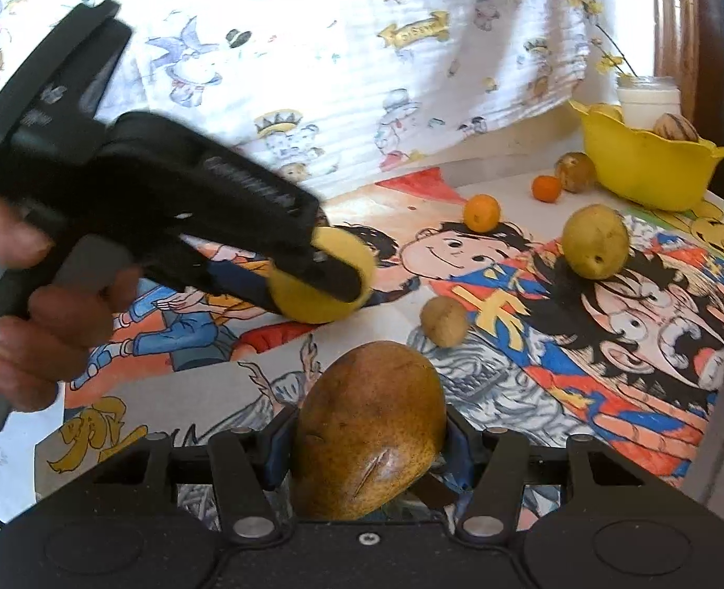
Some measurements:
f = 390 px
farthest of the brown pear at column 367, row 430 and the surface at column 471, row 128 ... The surface at column 471, row 128
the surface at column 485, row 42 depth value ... 32.6 centimetres
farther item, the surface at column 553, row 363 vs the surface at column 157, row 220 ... The surface at column 553, row 363
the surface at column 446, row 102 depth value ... 33.5 centimetres
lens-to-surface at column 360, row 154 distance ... 31.5 centimetres
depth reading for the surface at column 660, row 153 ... 29.8 centimetres
